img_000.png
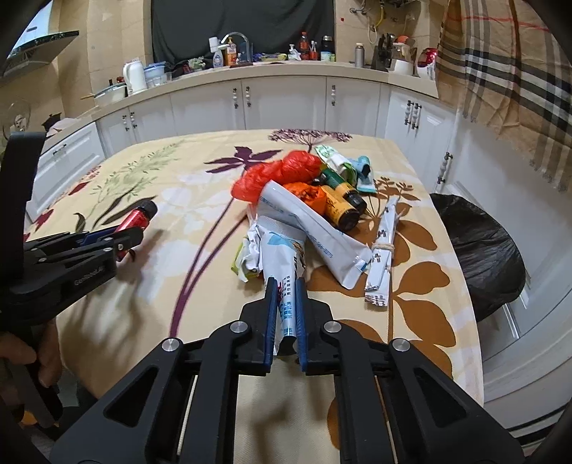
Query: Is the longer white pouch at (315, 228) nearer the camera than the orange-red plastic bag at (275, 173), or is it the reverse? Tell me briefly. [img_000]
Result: The longer white pouch, it seems.
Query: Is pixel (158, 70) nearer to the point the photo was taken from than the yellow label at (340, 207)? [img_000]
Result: No
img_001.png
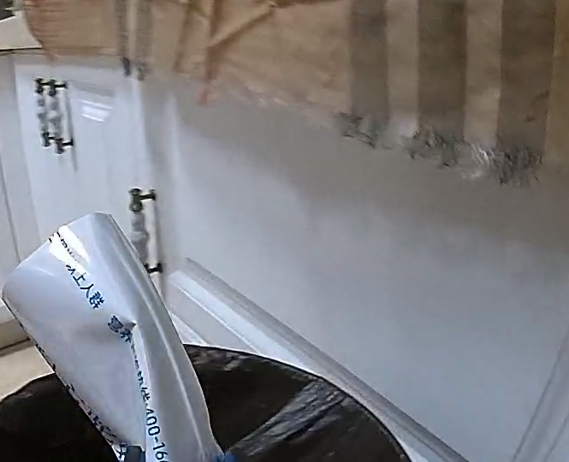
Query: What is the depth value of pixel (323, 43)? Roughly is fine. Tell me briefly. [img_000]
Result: The depth is 1184 mm.
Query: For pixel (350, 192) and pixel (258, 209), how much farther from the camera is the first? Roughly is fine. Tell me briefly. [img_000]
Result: by 40 mm
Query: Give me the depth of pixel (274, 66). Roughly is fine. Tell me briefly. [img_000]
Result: Somewhere near 869 mm.
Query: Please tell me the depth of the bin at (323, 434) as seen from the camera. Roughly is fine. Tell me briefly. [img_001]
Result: 308 mm, roughly.
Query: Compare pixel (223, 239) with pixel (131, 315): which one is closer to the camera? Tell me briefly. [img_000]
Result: Pixel (131, 315) is closest.
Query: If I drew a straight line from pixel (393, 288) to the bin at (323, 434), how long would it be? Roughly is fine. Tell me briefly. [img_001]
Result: Roughly 104 mm.
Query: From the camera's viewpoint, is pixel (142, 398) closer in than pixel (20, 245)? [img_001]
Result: Yes
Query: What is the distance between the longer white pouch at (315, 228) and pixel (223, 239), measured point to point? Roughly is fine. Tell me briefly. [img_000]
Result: About 92 mm apart.
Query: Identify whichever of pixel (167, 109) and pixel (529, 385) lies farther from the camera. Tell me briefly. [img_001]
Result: It would be pixel (167, 109).
